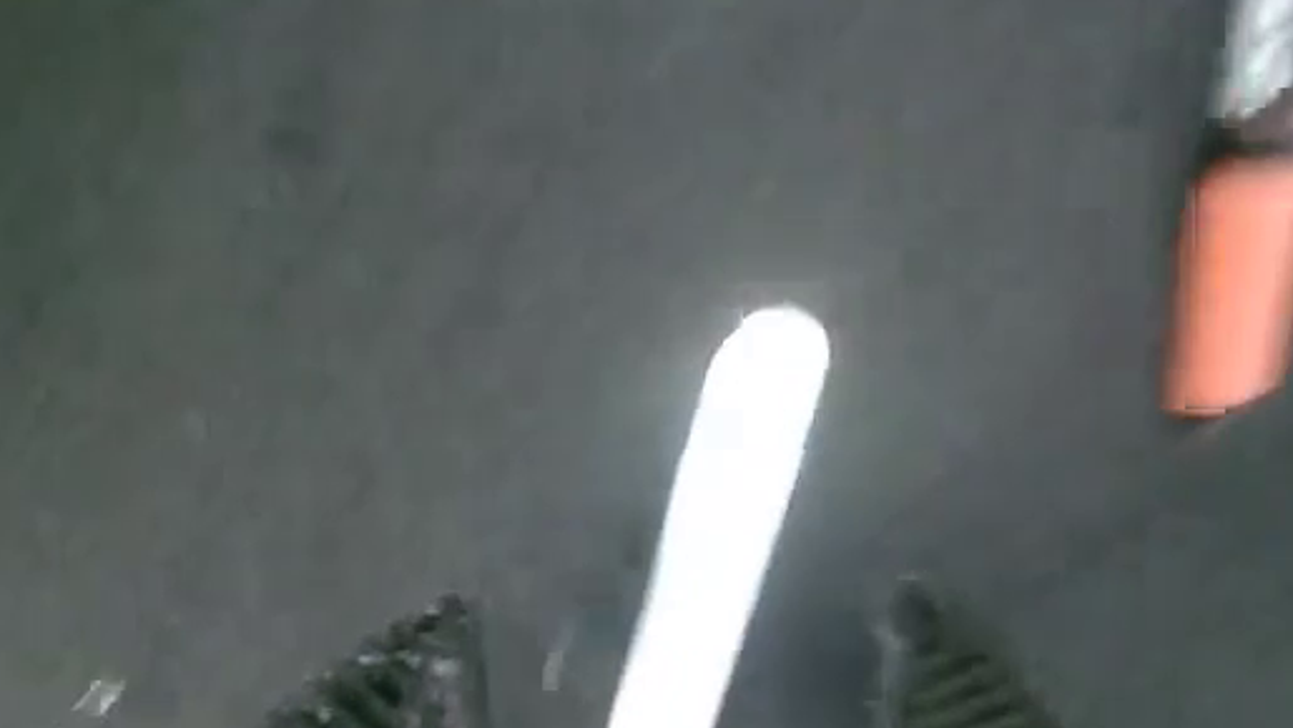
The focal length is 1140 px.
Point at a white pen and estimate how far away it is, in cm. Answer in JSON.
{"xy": [751, 420], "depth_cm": 14.3}
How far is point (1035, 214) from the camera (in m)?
0.133
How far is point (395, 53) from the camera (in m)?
0.125
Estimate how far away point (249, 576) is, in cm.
15.2
